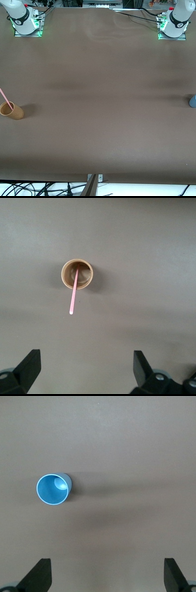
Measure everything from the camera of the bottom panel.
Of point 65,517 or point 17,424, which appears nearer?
point 17,424

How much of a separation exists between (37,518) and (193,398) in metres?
0.59

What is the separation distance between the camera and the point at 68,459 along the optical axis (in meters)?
0.58

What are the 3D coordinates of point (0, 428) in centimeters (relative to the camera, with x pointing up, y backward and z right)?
(18.4, -56.6, -27.3)

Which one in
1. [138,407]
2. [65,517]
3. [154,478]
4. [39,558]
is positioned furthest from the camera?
[39,558]

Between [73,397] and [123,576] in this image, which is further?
[123,576]

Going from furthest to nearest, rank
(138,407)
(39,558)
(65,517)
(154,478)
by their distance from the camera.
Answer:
1. (39,558)
2. (65,517)
3. (154,478)
4. (138,407)

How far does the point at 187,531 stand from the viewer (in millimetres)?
611

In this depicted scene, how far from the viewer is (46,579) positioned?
0.15 m

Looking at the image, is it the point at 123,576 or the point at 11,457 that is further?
the point at 123,576

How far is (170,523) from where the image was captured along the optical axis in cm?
60.8

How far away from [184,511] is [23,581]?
57.3 centimetres

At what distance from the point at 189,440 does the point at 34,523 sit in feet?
1.78

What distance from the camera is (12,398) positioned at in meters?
0.54

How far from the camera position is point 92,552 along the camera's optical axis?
0.65m

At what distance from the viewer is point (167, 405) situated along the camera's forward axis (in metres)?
0.52

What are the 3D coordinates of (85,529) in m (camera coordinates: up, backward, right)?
(-0.113, -0.629, -0.038)

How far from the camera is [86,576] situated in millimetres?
673

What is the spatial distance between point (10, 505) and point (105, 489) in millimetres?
296

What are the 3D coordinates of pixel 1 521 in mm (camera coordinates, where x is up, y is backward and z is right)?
(-86, -637, -300)

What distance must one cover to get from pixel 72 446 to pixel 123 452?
151 millimetres

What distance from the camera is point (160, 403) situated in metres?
0.52

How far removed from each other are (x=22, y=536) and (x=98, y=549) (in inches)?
9.83
